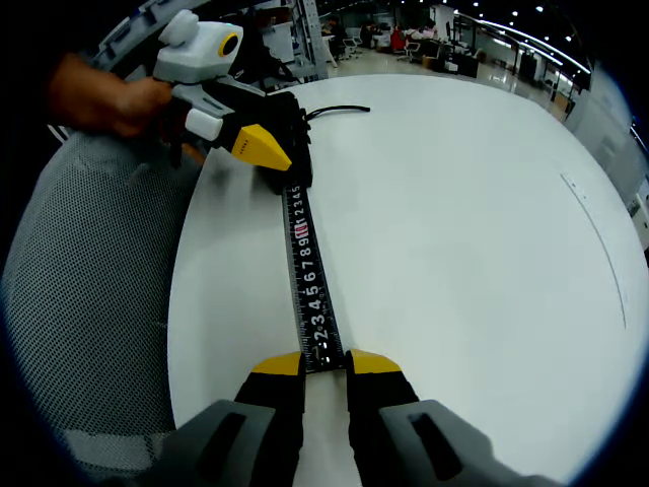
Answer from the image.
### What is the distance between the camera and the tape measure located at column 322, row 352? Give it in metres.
0.114

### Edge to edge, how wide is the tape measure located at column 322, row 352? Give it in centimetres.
2.3

